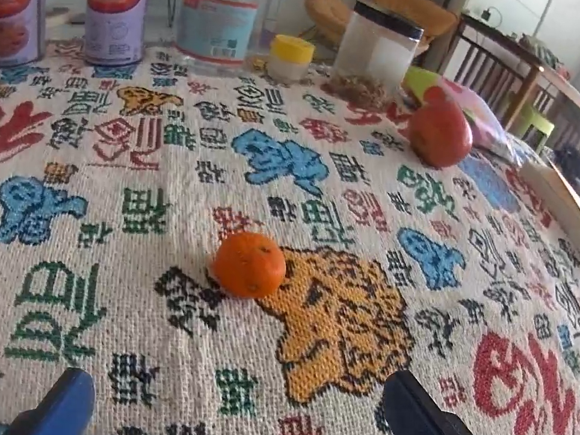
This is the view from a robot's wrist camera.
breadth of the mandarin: 3 cm
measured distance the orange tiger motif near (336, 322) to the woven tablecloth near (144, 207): 12 cm
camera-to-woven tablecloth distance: 21 cm
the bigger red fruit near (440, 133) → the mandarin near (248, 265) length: 26 cm
